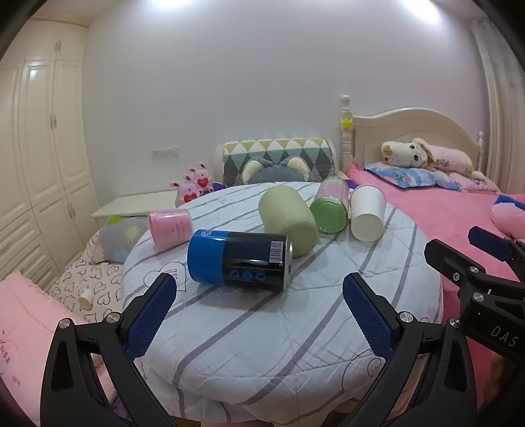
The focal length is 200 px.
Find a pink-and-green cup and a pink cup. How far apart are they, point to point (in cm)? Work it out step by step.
Pink-and-green cup: at (329, 205), depth: about 29.9 cm
Pink cup: at (171, 228), depth: about 28.8 cm
Difference in the image plane: about 24.5 cm
Depth difference = 29.9 - 28.8 = 1.1 cm
Distance = sqrt(difference in the image plane^2 + depth difference^2) = sqrt(24.5^2 + 1.1^2) = 24.5 cm
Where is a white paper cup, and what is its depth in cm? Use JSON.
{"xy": [367, 212], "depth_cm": 26.3}
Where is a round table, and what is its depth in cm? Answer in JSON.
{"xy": [279, 328], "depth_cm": 17.0}
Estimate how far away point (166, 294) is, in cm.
9.4
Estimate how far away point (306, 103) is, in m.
1.131
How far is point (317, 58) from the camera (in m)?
0.974
